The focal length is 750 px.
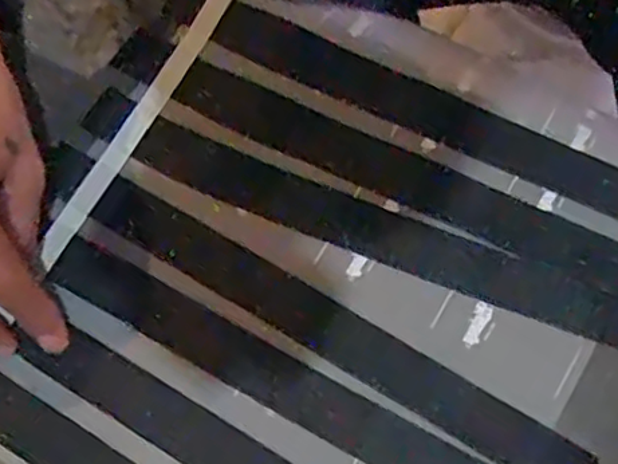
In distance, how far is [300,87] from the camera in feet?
1.27

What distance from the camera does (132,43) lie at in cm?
40.2

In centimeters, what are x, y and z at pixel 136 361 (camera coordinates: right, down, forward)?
(-8.1, 6.1, 35.5)

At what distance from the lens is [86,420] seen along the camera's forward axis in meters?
0.35

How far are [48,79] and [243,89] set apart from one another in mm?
104

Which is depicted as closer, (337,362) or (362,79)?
(337,362)

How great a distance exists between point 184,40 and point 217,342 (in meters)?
0.16

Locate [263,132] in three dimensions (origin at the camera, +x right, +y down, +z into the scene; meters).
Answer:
(-0.023, -0.051, 0.383)

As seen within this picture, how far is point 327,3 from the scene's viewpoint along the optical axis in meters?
0.40

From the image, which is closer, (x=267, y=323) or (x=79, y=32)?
(x=267, y=323)

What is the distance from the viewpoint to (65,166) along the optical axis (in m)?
0.38

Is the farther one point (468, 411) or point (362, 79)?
point (362, 79)

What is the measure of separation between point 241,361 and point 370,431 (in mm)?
67

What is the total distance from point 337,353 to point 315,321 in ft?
0.06

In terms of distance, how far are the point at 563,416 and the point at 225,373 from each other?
155 millimetres

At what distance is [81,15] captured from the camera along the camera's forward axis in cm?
41.3

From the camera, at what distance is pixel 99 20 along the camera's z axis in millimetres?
408

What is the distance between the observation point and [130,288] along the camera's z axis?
14.37 inches

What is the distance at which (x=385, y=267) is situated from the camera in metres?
0.36

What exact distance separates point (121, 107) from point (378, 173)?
0.14 m

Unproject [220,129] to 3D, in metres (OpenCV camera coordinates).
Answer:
(-0.045, -0.052, 0.383)
